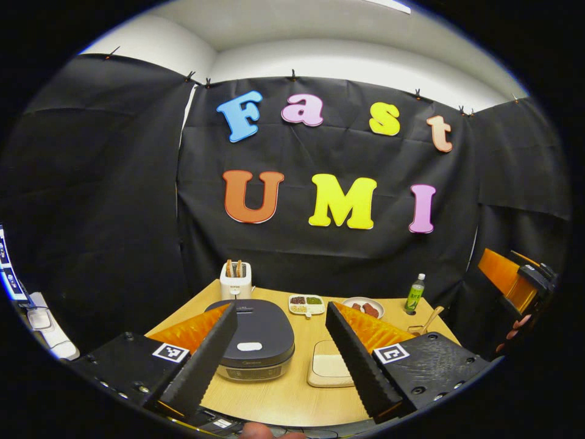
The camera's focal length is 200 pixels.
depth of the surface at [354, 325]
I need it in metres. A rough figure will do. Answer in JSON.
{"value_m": 0.10}

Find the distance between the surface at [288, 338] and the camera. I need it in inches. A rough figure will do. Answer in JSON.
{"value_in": 13}

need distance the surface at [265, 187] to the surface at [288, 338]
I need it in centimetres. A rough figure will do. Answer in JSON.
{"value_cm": 77}

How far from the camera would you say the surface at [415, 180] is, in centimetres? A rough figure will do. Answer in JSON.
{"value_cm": 86}

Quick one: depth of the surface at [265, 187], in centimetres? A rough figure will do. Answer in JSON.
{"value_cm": 94}

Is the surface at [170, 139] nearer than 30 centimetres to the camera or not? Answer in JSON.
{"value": false}

